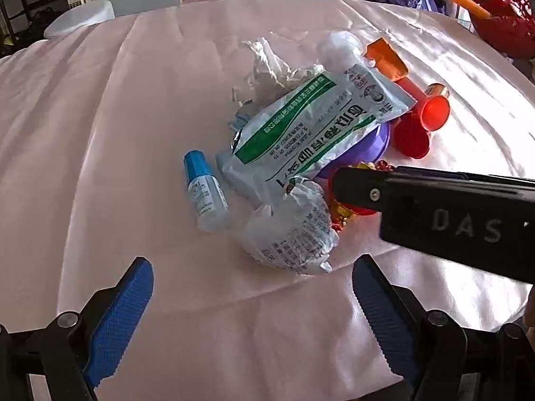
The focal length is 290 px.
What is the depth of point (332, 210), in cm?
16.2
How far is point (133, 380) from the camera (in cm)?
11.2
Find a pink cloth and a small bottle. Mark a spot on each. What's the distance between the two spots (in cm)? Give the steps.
Pink cloth: pixel (44, 174), depth ≈ 19.0 cm
Small bottle: pixel (208, 200), depth ≈ 16.1 cm
Difference across the image ≈ 14.3 cm
Depth difference = 19.0 - 16.1 = 2.9 cm
Distance = sqrt(difference across the image^2 + depth difference^2) = sqrt(14.3^2 + 2.9^2) = 14.6 cm
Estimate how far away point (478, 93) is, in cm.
26.9
